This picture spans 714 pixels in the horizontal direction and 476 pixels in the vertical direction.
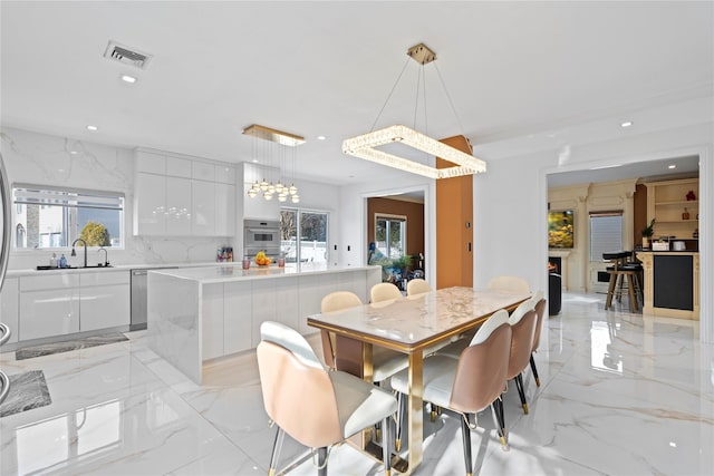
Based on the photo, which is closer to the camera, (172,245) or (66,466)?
(66,466)

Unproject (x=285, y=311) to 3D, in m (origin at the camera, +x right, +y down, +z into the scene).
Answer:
(-0.78, 0.80, 3.77)

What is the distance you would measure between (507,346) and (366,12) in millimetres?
2094

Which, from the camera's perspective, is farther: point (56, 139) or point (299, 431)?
point (56, 139)

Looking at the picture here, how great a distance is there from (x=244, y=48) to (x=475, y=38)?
64.1 inches

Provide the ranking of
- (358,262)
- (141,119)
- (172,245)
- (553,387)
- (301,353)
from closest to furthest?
(301,353), (553,387), (141,119), (172,245), (358,262)

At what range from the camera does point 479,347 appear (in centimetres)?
163

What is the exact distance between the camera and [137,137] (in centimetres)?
457

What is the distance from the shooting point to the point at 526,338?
83.5 inches

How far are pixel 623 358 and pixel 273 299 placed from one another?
3.60 metres

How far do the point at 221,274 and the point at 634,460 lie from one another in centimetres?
329

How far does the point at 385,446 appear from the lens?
1.68 m

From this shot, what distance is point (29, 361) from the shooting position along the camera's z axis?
3.45m

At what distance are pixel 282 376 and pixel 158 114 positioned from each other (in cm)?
352

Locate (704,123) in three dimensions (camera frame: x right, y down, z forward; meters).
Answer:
(3.98, -1.32, 4.00)

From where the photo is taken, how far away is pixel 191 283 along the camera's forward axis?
2984 mm

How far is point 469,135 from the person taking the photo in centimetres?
446

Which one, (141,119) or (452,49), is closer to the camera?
(452,49)

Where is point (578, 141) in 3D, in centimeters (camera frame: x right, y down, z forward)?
(294, -129, 463)

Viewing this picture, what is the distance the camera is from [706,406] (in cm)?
247

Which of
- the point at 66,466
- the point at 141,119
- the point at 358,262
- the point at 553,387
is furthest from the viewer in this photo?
the point at 358,262

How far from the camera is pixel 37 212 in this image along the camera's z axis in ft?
14.7

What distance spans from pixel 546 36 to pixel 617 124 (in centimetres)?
235
